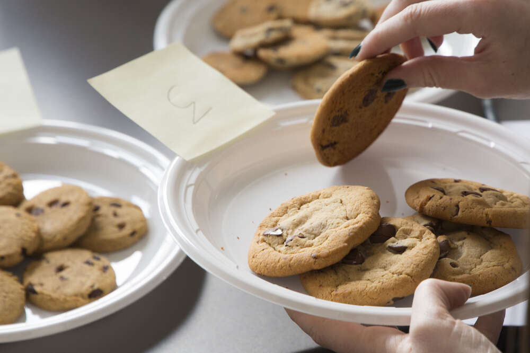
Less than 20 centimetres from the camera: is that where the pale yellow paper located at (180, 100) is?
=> no
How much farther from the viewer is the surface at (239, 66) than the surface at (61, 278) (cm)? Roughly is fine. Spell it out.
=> fourteen centimetres
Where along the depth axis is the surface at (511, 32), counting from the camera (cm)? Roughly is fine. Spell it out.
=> thirty-four centimetres
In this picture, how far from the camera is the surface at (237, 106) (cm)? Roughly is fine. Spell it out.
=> forty centimetres
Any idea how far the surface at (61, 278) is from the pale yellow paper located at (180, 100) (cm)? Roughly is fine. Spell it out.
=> eleven centimetres
